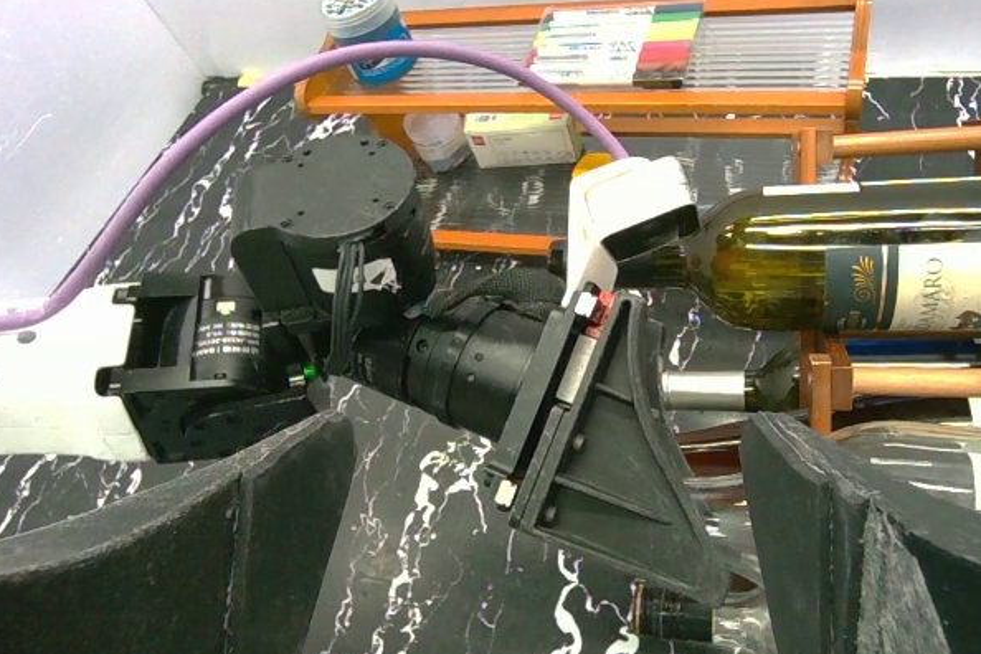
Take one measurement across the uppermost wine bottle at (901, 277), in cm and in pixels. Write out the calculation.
True size: about 7.1 cm
Endpoints: (898, 182), (904, 331)
Apparent size = sqrt((904 - 898)^2 + (331 - 182)^2) = 149 px
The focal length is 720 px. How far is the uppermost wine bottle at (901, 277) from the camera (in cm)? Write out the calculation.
Depth = focal length * true size / apparent size = 720 * 7.1 / 149 = 34.3 cm
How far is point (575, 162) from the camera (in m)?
0.745
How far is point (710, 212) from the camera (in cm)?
37.5
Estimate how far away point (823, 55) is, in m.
0.554
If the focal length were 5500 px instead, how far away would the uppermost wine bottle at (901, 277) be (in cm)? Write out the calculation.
Depth = focal length * true size / apparent size = 5500 * 7.1 / 149 = 262.1 cm
